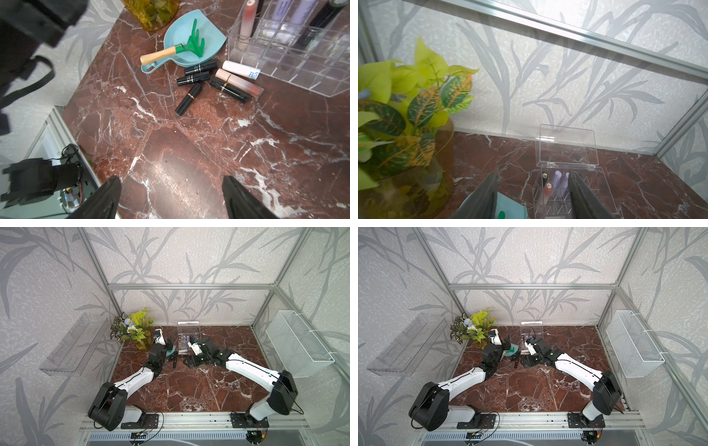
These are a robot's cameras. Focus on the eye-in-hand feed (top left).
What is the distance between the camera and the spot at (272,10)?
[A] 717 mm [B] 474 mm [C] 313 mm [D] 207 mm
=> [D]
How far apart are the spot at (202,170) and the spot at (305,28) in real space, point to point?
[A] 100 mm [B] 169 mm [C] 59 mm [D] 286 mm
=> [D]
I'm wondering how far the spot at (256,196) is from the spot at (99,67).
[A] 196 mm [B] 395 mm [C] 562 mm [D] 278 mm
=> [C]
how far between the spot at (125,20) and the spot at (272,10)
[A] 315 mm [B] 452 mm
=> [B]
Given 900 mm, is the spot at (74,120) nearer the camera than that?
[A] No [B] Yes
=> [B]
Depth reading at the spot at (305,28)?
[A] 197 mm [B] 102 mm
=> [A]
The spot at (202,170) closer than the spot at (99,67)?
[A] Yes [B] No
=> [A]
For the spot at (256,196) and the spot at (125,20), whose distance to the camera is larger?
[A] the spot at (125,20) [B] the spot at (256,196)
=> [A]
